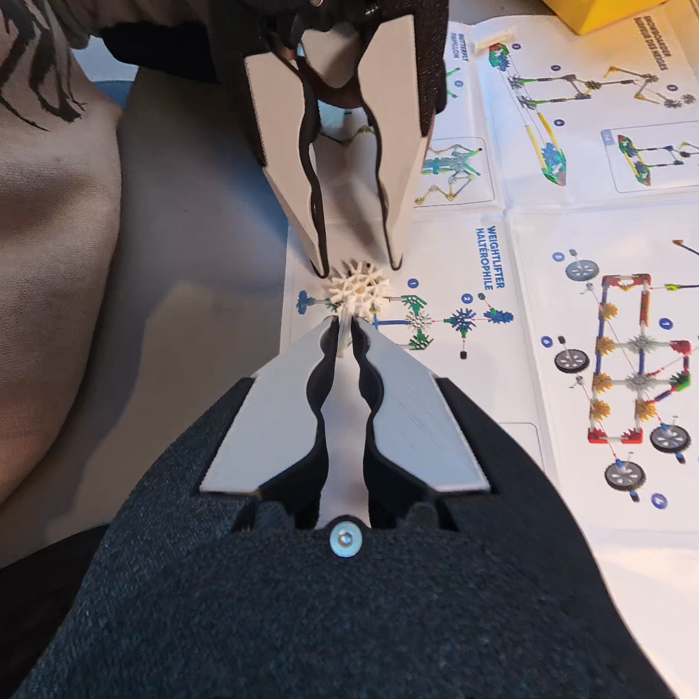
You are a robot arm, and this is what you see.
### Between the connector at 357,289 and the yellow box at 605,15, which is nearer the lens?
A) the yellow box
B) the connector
B

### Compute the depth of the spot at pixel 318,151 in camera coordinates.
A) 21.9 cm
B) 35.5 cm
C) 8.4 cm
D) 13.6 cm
A

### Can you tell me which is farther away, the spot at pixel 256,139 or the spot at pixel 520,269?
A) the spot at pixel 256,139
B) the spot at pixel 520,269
B

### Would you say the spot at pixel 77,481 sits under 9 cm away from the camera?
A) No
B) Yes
A

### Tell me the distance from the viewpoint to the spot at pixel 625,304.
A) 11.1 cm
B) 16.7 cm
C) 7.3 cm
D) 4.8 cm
B

